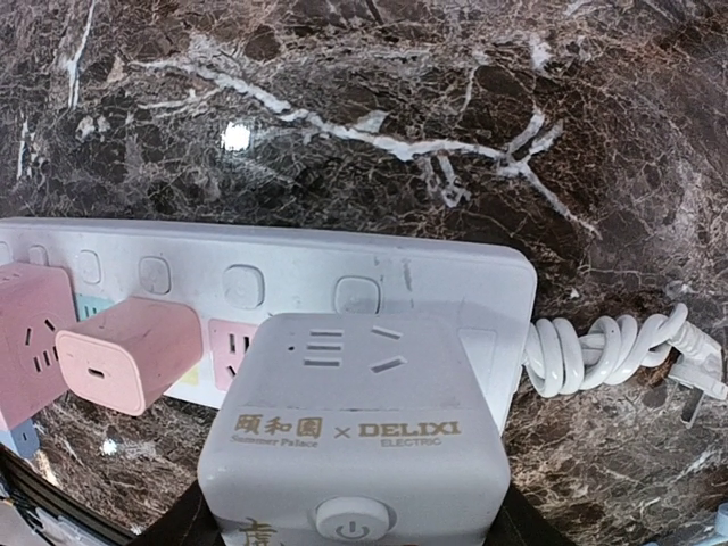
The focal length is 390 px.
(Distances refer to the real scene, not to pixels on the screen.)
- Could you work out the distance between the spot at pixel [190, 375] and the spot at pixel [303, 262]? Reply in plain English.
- Measured point to point, the spot at pixel [190, 375] and the spot at pixel [303, 262] are 7.5cm apart.
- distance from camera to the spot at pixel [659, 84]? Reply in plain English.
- The distance from the camera to the spot at pixel [659, 84] is 11.7cm.
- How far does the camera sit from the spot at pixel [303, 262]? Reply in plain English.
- The spot at pixel [303, 262] is at a depth of 13.2cm.
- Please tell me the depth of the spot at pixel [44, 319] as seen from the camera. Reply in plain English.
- The distance between the camera and the spot at pixel [44, 319] comes out to 13.8cm.
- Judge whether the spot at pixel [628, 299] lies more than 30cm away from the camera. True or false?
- False
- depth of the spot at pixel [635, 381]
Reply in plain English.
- Looking through the camera, the spot at pixel [635, 381] is about 15.0cm away.
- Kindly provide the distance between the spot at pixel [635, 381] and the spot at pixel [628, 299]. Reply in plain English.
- Straight-line distance, the spot at pixel [635, 381] to the spot at pixel [628, 299]: 4.4cm.
